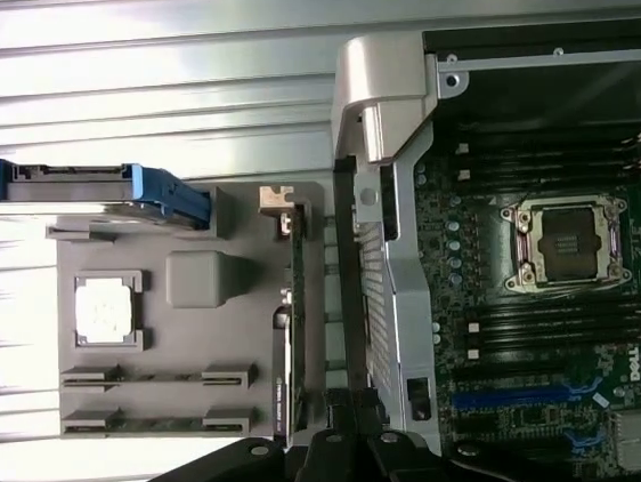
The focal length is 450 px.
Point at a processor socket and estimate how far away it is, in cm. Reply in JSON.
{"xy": [568, 235], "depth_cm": 35.5}
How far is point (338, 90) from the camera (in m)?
0.243
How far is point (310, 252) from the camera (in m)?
0.370
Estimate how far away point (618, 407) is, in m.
0.359
